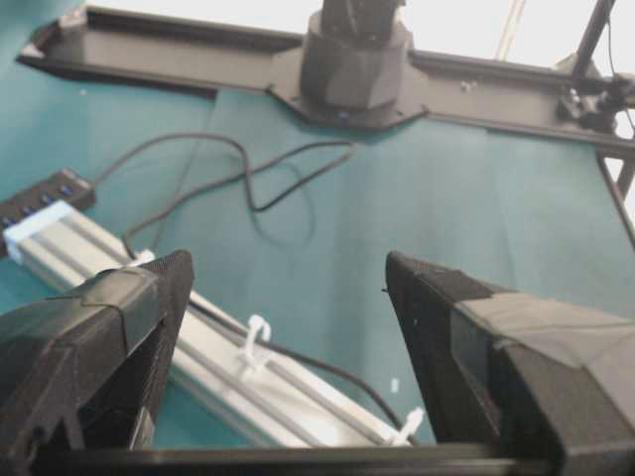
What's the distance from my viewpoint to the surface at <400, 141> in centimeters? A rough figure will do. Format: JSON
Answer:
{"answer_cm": 73}
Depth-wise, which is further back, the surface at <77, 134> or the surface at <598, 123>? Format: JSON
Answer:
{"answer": "surface at <598, 123>"}
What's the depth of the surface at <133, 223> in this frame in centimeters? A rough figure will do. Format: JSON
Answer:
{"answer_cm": 59}
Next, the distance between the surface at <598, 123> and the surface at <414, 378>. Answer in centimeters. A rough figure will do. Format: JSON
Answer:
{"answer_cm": 48}
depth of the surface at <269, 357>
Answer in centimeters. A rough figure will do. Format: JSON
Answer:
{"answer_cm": 46}
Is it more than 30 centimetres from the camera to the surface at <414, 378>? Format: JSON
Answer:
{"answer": true}
